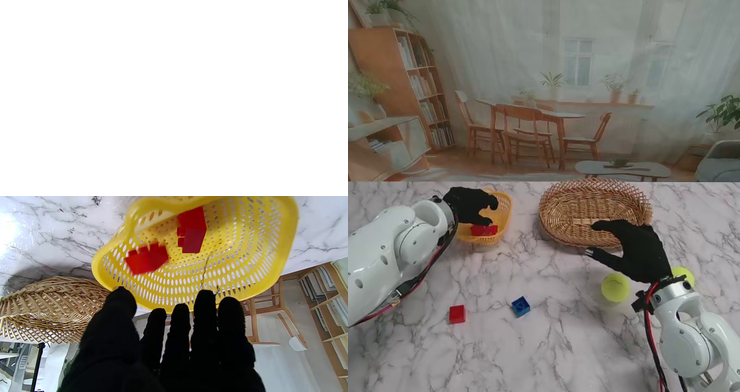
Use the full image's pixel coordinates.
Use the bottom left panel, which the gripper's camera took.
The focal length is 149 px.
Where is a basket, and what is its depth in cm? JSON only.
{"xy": [244, 250], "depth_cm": 18.6}
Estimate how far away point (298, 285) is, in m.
0.581
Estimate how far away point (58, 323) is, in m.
0.417
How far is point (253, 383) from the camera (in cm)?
8.9
